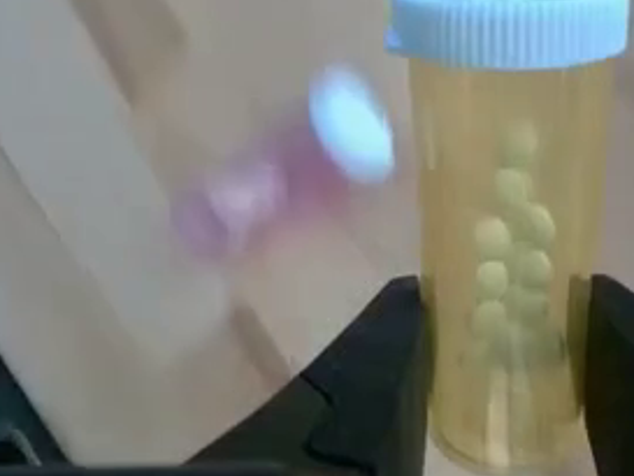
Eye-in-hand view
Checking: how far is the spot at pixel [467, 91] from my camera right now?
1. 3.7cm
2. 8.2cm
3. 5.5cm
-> 2. 8.2cm
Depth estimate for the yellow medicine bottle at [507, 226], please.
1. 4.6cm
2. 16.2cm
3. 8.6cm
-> 3. 8.6cm
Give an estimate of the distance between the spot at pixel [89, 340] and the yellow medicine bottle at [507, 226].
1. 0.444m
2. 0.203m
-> 2. 0.203m
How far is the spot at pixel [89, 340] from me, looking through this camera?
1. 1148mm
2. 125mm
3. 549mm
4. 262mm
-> 4. 262mm
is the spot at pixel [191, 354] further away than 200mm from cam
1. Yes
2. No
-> 1. Yes
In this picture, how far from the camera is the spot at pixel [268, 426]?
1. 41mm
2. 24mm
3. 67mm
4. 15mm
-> 3. 67mm
